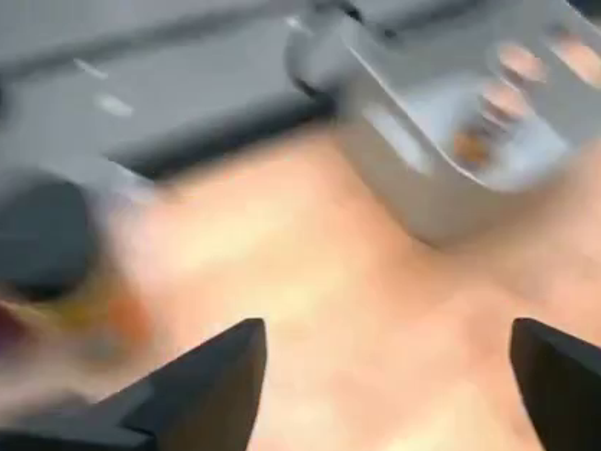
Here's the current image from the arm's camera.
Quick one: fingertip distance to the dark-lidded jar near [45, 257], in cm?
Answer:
~14.5cm
